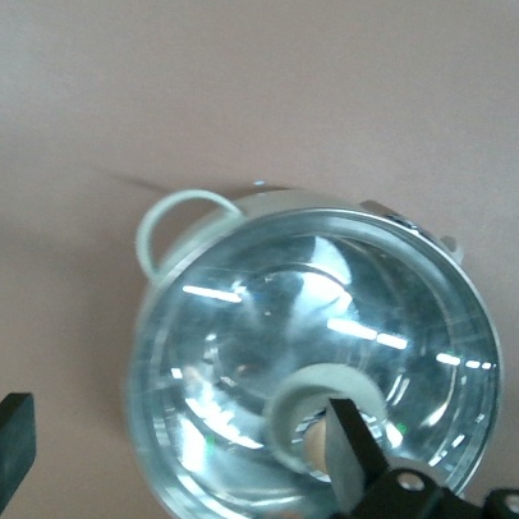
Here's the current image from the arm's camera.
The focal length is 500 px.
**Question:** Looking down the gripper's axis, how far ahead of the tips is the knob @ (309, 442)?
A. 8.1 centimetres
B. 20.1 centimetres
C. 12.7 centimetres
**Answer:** A. 8.1 centimetres

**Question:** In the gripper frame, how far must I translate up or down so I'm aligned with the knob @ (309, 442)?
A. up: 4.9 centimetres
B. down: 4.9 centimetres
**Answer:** B. down: 4.9 centimetres

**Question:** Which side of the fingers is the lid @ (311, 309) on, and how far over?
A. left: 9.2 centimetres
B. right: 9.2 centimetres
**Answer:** B. right: 9.2 centimetres

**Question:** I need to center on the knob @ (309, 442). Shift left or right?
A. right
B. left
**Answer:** A. right

